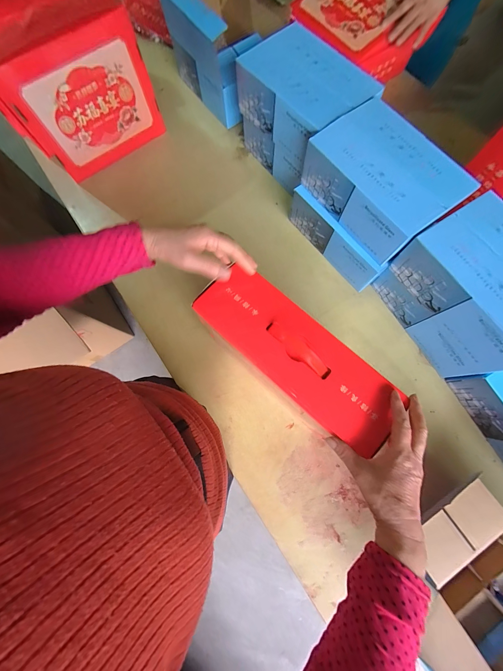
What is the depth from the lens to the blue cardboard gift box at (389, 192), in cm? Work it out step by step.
Edge pixels: (332, 122), (431, 224)
Real size parallel to the image plane ≈ 31.3 cm
Size in the image = √((431 - 332)² + (224 - 122)²) = 142 px
Focal length ≈ 250 px
Depth = focal length × real size / size in the image = 250 × 31.3 / 142 = 55.1 cm
